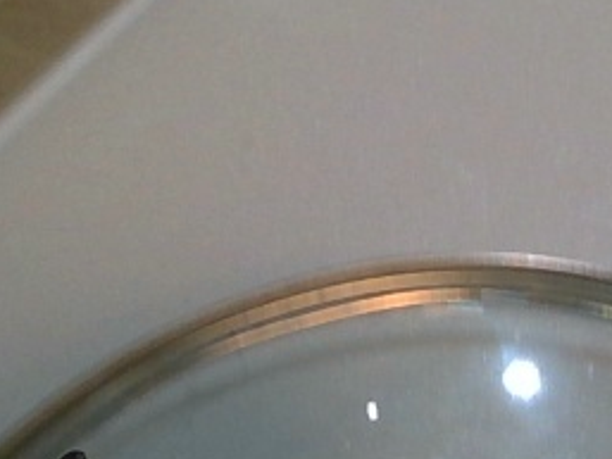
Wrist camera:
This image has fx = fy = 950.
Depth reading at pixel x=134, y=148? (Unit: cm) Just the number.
27.7
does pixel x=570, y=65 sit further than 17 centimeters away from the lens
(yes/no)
yes
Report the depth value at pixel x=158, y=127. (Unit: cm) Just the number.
28.2
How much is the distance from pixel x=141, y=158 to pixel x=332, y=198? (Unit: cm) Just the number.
5.7
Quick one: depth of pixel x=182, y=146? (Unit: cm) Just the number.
27.6
